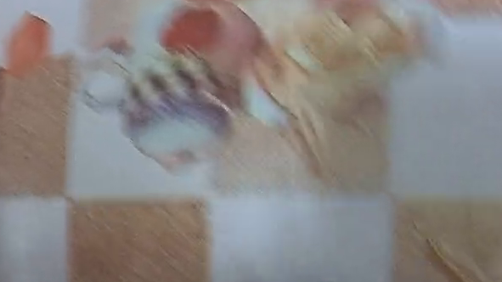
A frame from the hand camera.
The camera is 18.2 cm above the table.
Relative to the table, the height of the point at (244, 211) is 0.0 cm.
